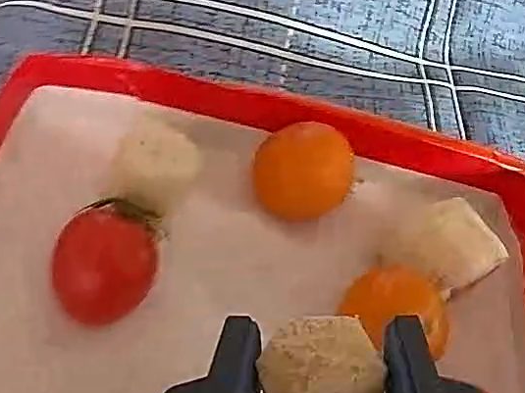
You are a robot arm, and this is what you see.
Could you tell me whether the orange near x=303, y=166 would fit into a gap 20 millimetres wide?
No
From the camera's point of view, which is nearer: the orange near x=303, y=166 or the red tomato near x=107, y=254?
The red tomato is nearer.
